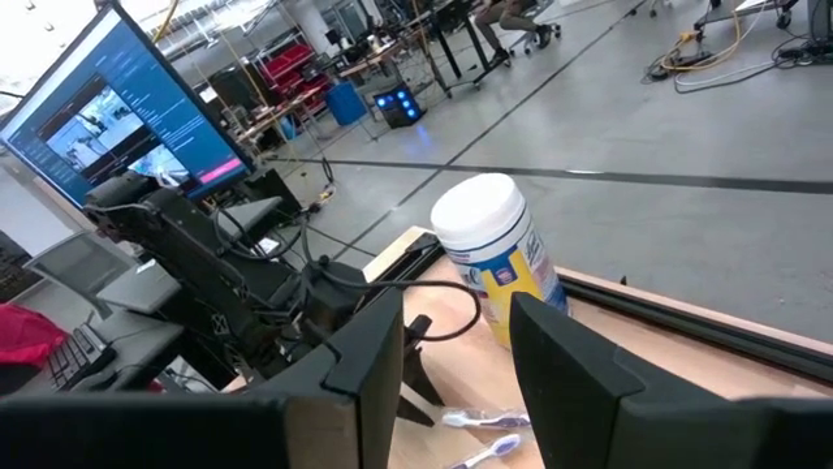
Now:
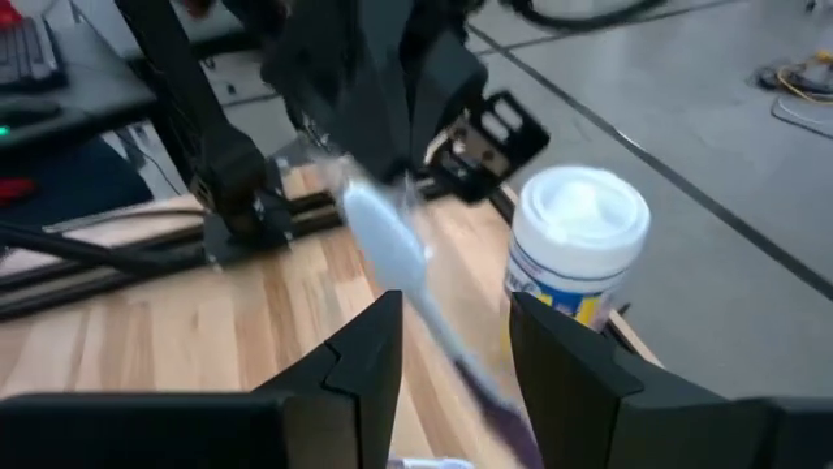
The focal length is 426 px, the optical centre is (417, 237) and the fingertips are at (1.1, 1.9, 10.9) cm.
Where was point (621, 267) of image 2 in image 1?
[514, 217]
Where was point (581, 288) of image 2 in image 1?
[499, 249]
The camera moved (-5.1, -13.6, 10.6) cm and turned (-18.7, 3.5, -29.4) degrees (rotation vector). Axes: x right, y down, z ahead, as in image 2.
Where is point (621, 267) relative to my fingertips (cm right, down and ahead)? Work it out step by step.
Same point in image 1: (514, 217)
Lens distortion: small
Without the rotation = (514, 217) rotated by (18.7, -3.5, 29.4) degrees = (525, 125)
Shift in y = 125 − 267 = -142 px
Pixels from centre = 125 − 237 = -112 px
Depth = (focal length × move down − pixels from centre × move ahead) ÷ shift = (426 × (-13.6) − (-112) × 10.6) ÷ (-142) = (-5793.6 − (-1187.2)) ÷ (-142) = -4606.4 ÷ (-142) = 32.4 cm
Right of the camera = (x − centre x) × depth ÷ focal length = (621 − 417) × 32.4 ÷ 426 = 15.5 cm
Down from the camera = (y − centre y) × depth ÷ focal length = (267 − 237) × 32.4 ÷ 426 = 2.3 cm
From the fingertips = (right, down, depth) − fingertips = (15.5, 2.3, 32.4) − (1.1, 1.9, 10.9) = (14.4, 0.4, 21.5) cm
Between the fingers? no
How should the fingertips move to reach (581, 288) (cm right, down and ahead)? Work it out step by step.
Same point in image 1: (499, 249)
Lens distortion: small
Without the rotation = (499, 249) rotated by (18.7, -3.5, 29.4) degrees = (494, 147)
Shift in y = 147 − 288 = -141 px
Pixels from centre = 147 − 237 = -90 px
Depth = (focal length × move down − pixels from centre × move ahead) ÷ shift = (426 × (-13.6) − (-90) × 10.6) ÷ (-141) = (-5793.6 − (-954)) ÷ (-141) = -4839.6 ÷ (-141) = 34.3 cm
Right of the camera = (x − centre x) × depth ÷ focal length = (581 − 417) × 34.3 ÷ 426 = 13.2 cm
Down from the camera = (y − centre y) × depth ÷ focal length = (288 − 237) × 34.3 ÷ 426 = 4.1 cm
From the fingertips = (right, down, depth) − fingertips = (13.2, 4.1, 34.3) − (1.1, 1.9, 10.9) = (12.1, 2.2, 23.4) cm
Between the fingers? no
